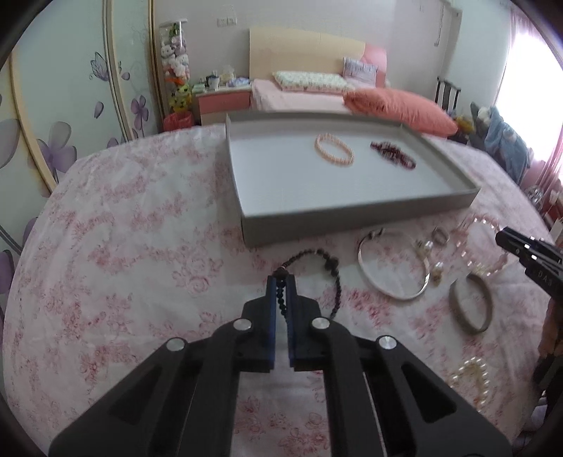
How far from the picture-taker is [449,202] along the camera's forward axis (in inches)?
7.72

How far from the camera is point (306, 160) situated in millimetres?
248

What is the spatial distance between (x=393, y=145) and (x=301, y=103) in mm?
1171

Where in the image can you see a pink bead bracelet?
(333,148)

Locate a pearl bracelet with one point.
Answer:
(472,381)

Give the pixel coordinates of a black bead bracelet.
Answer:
(329, 264)

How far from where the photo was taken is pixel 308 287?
14.7 centimetres

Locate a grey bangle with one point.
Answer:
(472, 304)

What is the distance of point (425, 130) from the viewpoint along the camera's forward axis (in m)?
1.022

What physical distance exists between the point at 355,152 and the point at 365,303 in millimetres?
215

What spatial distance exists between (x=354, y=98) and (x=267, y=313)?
61.29 inches

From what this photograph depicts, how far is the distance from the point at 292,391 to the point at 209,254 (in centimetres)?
11.3

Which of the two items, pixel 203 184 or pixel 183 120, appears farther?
pixel 183 120

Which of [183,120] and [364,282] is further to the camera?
[183,120]

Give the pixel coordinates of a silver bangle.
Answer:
(394, 265)

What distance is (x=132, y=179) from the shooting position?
0.713 feet

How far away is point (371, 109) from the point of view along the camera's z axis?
42.08 inches

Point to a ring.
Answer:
[441,236]

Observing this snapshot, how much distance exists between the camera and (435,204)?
7.37 inches

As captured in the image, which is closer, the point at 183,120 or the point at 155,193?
the point at 155,193

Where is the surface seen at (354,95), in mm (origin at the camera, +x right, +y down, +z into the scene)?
(504, -909, 1206)

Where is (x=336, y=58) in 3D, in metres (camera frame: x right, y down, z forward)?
(0.549, -1.676, 1.569)

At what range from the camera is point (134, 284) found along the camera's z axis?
0.134 m
